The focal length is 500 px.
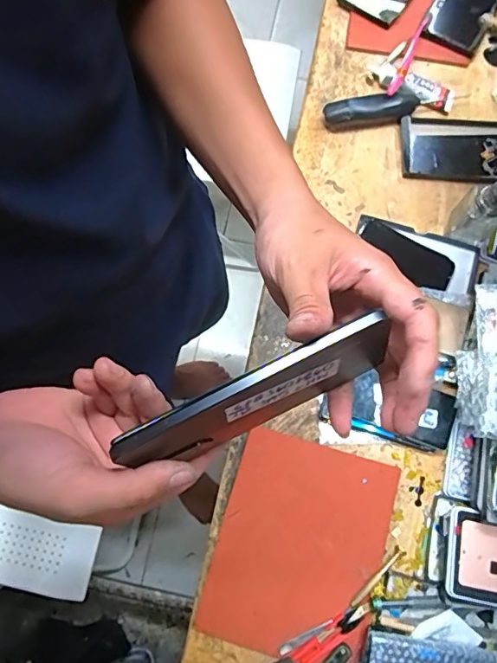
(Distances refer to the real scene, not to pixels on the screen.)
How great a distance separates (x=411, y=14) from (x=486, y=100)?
0.18 m

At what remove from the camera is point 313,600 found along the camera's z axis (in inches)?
24.18

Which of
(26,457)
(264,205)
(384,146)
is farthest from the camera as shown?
(384,146)

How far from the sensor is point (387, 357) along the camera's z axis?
315 millimetres

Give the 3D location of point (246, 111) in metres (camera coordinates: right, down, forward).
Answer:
(-0.002, -0.154, 0.352)

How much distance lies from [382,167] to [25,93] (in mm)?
634

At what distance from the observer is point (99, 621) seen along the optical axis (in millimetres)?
1075

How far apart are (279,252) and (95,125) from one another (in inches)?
5.05

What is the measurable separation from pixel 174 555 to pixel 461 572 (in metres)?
0.86

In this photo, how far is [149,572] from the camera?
124.2 cm

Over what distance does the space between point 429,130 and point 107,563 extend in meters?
1.18

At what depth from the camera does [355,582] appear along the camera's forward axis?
2.030 feet

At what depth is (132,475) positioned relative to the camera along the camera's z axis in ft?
0.89

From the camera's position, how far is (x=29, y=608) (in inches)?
42.77

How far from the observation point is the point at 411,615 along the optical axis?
0.61 metres

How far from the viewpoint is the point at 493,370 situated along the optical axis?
1.846 feet

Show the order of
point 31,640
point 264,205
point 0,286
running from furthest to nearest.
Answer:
point 31,640
point 264,205
point 0,286

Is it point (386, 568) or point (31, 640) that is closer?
point (386, 568)

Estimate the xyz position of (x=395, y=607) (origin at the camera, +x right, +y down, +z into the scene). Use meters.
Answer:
(0.177, 0.332, 0.607)

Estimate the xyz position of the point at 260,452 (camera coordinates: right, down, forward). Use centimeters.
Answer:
(1.5, 15.9, 66.5)

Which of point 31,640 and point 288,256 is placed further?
point 31,640

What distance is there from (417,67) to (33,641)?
1313 mm

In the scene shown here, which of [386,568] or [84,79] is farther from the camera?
[386,568]
